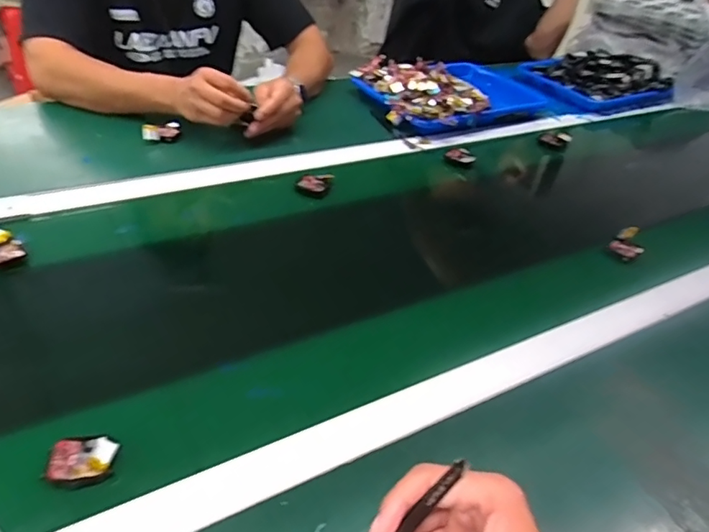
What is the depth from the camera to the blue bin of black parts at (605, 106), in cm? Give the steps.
Edge pixels: (518, 66), (667, 102)
Actual span across the view: about 35.3 cm
Apparent span = sqrt((667 - 518)^2 + (102 - 66)^2) = 153 px
Focal length: about 520 px
Depth = focal length * actual span / apparent span = 520 * 35.3 / 153 = 120.0 cm
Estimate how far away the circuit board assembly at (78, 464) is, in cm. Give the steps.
Edge pixels: (46, 464), (115, 459)
Actual span across the view: about 5.2 cm
Apparent span = sqrt((115 - 46)^2 + (464 - 459)^2) = 69 px
Depth = focal length * actual span / apparent span = 520 * 5.2 / 69 = 39.2 cm
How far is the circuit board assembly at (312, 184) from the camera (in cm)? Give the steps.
Edge pixels: (294, 186), (332, 185)
Actual span across the view: about 5.4 cm
Apparent span = sqrt((332 - 294)^2 + (186 - 185)^2) = 38 px
Depth = focal length * actual span / apparent span = 520 * 5.4 / 38 = 73.9 cm
